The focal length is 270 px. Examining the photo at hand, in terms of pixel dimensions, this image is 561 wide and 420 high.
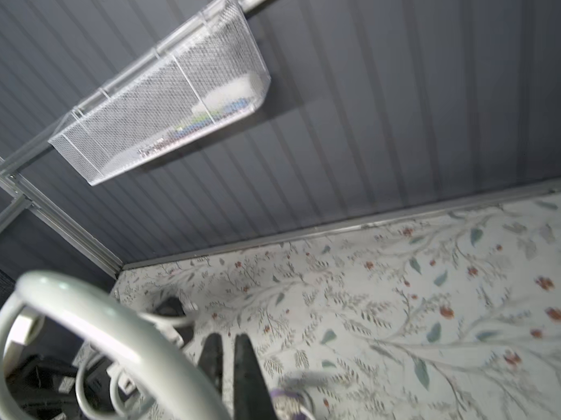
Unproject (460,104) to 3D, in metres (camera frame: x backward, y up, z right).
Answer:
(-0.457, 0.150, 0.263)

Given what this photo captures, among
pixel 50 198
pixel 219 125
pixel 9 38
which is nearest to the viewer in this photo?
pixel 219 125

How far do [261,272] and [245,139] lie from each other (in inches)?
11.16

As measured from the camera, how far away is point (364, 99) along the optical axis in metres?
0.46

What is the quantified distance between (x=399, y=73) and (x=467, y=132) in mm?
152

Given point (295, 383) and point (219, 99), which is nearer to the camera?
point (219, 99)

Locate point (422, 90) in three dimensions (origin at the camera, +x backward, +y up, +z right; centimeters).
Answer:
(-44.6, 16.9, 20.6)

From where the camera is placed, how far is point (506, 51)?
0.41 metres

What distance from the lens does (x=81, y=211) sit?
2.493 ft

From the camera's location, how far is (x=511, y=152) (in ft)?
1.67

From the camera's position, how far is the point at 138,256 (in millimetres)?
906

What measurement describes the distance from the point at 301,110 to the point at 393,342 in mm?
367

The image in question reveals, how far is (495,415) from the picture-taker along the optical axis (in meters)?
0.37

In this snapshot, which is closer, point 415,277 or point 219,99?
point 219,99

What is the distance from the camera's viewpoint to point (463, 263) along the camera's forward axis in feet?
1.59

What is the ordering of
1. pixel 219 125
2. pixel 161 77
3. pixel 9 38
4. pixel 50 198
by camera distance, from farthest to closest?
pixel 50 198
pixel 9 38
pixel 161 77
pixel 219 125

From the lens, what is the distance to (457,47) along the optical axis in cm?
40.4

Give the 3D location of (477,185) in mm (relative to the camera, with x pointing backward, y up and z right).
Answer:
(-559, 43, 344)

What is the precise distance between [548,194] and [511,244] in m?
0.11

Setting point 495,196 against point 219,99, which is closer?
point 219,99

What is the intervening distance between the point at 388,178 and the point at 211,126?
0.36 metres

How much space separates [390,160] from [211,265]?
18.79 inches

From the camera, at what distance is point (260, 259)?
0.66 meters
